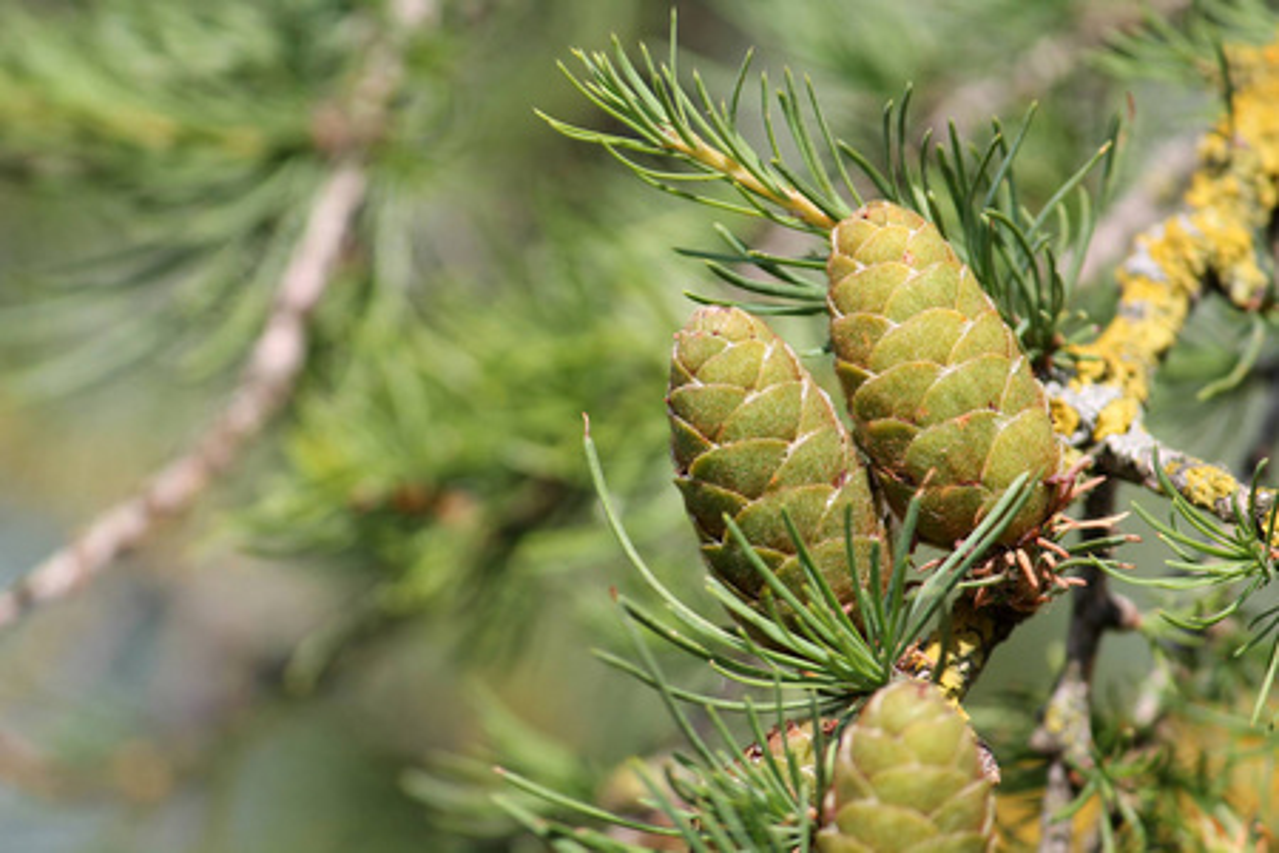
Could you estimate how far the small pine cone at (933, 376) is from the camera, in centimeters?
about 17.0 centimeters
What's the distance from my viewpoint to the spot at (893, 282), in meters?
about 0.171 meters
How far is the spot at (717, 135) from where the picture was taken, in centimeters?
about 18.5 centimeters
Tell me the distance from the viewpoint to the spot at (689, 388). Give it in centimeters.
about 17.1 centimeters
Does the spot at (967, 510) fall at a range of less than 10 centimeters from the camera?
no
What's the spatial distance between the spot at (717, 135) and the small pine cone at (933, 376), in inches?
about 1.3 inches
